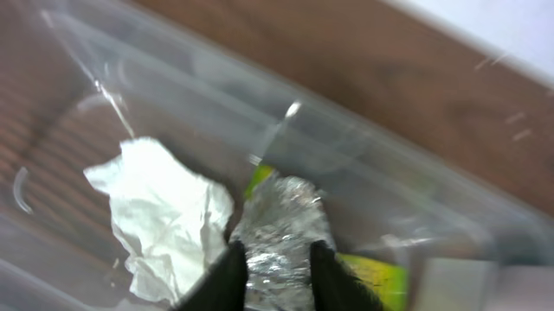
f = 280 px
the white napkin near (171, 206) horizontal side vs hand: Left
forward distance from fingertips along the gripper's axis to the white napkin: 81 millimetres
